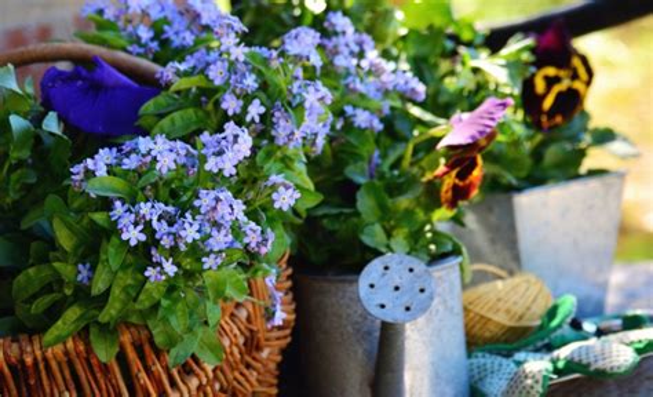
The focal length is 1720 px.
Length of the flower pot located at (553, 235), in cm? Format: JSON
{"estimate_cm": 12.6}
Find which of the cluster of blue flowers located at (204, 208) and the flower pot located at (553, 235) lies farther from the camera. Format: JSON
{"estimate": "flower pot"}
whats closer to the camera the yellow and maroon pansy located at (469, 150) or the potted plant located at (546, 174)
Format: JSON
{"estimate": "yellow and maroon pansy"}
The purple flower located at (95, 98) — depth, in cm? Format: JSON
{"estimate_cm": 105.7}
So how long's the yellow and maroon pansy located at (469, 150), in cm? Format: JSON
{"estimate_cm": 7.7}
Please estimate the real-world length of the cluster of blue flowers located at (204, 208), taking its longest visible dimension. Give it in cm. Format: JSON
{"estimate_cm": 12.0}
